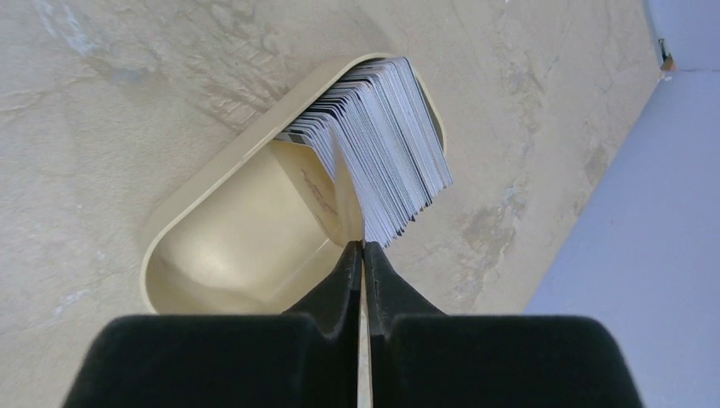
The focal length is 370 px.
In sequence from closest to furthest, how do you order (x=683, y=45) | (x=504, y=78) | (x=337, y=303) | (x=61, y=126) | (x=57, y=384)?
(x=337, y=303) < (x=61, y=126) < (x=57, y=384) < (x=504, y=78) < (x=683, y=45)

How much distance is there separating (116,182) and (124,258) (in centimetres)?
4.3

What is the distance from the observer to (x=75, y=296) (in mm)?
191

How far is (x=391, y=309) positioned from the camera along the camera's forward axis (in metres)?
0.08

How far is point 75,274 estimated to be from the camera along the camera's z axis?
18.8cm

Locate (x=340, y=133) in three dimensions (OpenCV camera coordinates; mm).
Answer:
(-13, -37, 177)

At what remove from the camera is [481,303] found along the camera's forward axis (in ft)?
1.32

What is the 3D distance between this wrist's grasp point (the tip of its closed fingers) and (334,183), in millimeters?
50

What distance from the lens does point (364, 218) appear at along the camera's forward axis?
197 millimetres

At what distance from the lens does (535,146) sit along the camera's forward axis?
36.7cm

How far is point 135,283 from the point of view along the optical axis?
205 mm

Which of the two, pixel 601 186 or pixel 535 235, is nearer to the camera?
pixel 535 235

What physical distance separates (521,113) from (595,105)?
0.13 meters

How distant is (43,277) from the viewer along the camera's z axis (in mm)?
181

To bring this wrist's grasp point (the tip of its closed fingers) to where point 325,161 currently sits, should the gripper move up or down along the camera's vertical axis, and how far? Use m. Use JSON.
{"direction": "up", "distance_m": 0.039}

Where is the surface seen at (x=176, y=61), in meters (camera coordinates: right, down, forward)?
(-0.095, -0.074, 0.183)

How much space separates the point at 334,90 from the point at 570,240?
0.42 meters

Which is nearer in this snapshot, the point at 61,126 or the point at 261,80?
the point at 61,126

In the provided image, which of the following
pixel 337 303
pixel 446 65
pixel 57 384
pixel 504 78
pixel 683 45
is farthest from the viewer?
pixel 683 45

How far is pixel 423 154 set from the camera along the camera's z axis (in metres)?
0.21

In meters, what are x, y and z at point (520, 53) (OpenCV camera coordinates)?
(0.131, -0.135, 0.314)

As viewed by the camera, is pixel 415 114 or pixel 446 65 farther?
pixel 446 65

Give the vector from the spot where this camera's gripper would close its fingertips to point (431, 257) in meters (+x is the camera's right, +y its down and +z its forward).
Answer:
(0.060, 0.027, 0.184)

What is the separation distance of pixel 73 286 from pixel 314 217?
0.14m

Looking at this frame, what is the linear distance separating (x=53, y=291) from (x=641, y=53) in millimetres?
577

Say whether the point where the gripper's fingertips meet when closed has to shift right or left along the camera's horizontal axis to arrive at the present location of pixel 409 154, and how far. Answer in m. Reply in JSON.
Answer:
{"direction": "right", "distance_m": 0.025}

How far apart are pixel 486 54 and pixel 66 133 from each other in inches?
11.06
